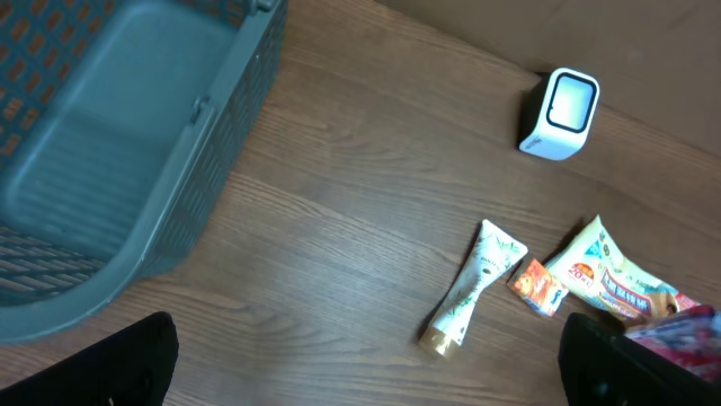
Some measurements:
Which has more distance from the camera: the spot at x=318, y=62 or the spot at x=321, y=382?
the spot at x=318, y=62

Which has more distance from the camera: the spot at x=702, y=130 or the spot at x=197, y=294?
the spot at x=702, y=130

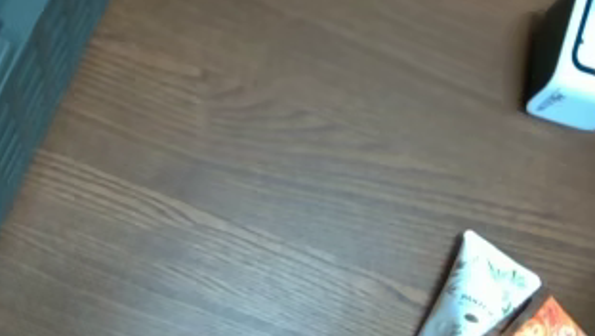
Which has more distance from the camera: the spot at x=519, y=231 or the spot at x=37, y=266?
the spot at x=519, y=231

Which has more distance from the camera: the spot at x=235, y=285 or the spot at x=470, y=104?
the spot at x=470, y=104

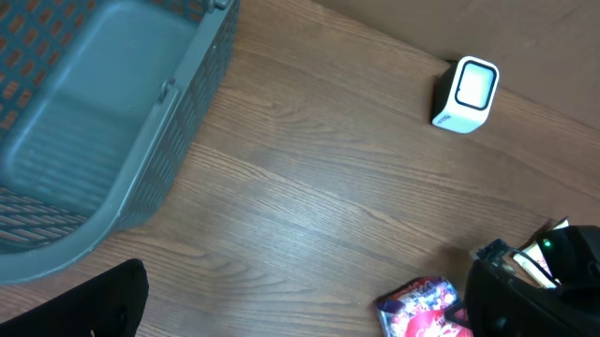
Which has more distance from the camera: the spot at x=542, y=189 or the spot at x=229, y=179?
the spot at x=542, y=189

